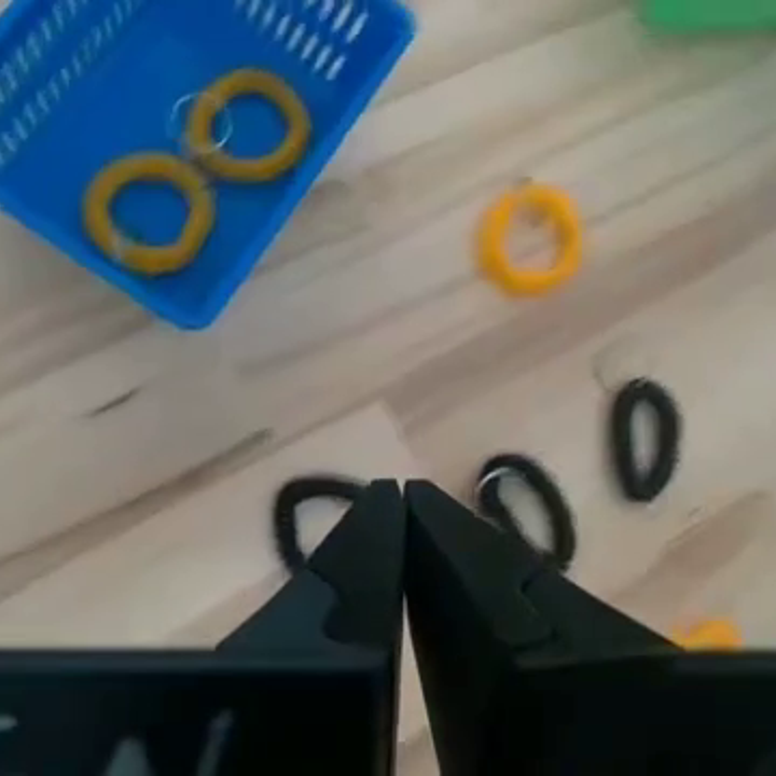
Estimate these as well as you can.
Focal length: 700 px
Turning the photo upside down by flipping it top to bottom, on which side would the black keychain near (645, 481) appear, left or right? Right.
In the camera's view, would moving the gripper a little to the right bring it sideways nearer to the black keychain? Yes.
